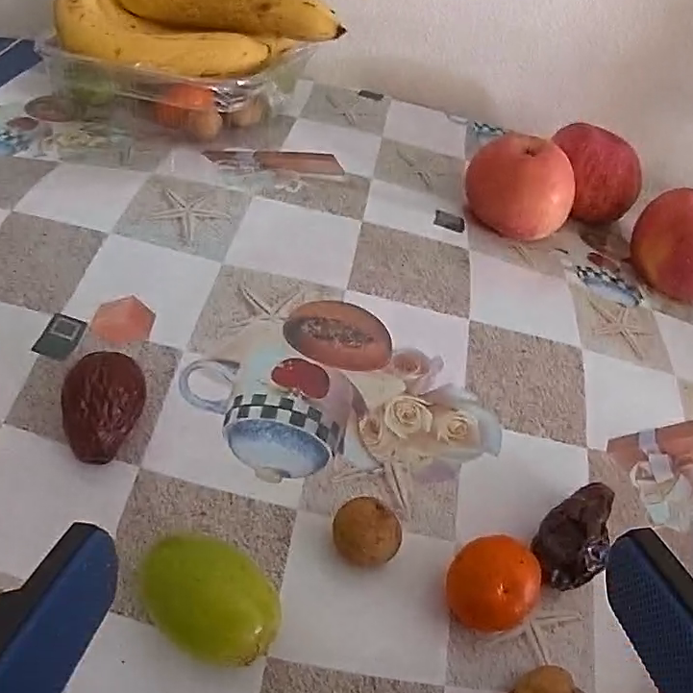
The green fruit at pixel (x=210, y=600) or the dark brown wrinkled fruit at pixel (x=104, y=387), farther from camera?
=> The dark brown wrinkled fruit
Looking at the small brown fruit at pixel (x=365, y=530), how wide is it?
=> Approximately 0.025 m
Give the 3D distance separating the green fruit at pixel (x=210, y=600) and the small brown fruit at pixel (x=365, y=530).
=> Approximately 0.065 m
